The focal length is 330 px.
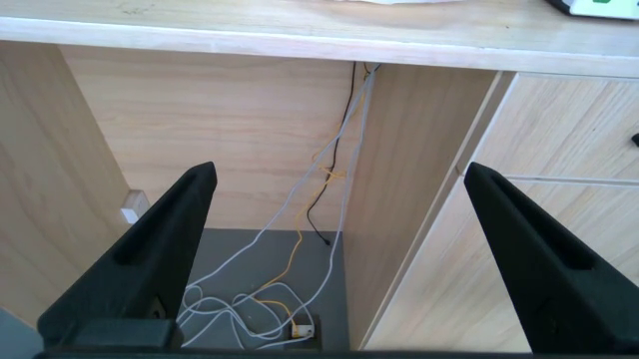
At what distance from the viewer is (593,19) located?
0.341m

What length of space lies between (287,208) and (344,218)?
21.6 centimetres

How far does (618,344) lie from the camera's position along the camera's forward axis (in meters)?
0.067

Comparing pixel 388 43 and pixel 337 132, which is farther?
pixel 337 132

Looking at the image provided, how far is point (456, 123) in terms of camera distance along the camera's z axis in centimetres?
38.2

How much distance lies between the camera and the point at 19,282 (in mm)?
704

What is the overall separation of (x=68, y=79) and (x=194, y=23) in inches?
30.55

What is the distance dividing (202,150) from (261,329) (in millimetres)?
595

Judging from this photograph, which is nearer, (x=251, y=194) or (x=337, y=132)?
(x=337, y=132)

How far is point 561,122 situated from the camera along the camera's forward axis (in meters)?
0.320

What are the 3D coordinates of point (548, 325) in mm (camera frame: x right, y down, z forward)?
(59, 36, 87)

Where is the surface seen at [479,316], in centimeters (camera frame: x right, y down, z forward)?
(32.7, 27.0, 68.9)

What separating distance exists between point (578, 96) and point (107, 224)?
1129mm

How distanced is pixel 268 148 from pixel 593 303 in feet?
3.164

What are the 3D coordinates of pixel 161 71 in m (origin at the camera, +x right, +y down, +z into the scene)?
(-0.396, -0.285, 0.824)

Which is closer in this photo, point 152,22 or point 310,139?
point 152,22

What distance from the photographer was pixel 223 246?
124.0 centimetres

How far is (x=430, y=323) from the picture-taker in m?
0.716

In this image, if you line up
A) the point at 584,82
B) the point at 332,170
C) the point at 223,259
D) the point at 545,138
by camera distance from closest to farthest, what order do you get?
the point at 584,82, the point at 545,138, the point at 332,170, the point at 223,259

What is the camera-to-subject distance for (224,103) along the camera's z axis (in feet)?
2.916

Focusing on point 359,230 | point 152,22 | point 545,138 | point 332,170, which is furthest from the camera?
point 332,170

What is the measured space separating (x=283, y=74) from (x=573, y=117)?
65.0cm

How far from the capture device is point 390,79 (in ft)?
2.230
